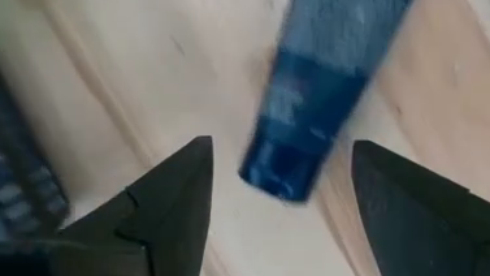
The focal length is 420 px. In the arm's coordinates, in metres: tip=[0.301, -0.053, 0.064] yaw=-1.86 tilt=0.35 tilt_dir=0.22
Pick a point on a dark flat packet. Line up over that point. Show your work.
Dark flat packet: pixel (332, 57)
Spot straight below the gripper: (293, 134)
Offset right in the image ≈ 0.013 m
Offset up in the image ≈ 0.026 m
Image right, in the arm's axes = (cos(yaw), sin(yaw)) = (cos(-1.86), sin(-1.86)) = (-0.285, -0.958)
Image up, in the arm's axes = (-sin(yaw), cos(yaw)) = (0.958, -0.285)
Move = offset right * image right + offset up * image up = 0.013 * (-0.285, -0.958) + 0.026 * (0.958, -0.285) = (0.021, -0.020) m
Target = tip + move = (0.301, -0.053) + (0.021, -0.020) = (0.322, -0.073) m
Distance to move = sqrt(0.021^2 + (-0.020)^2) = 0.029 m
Already lined up (within 0.02 m)? 0.029 >= 0.02, so no
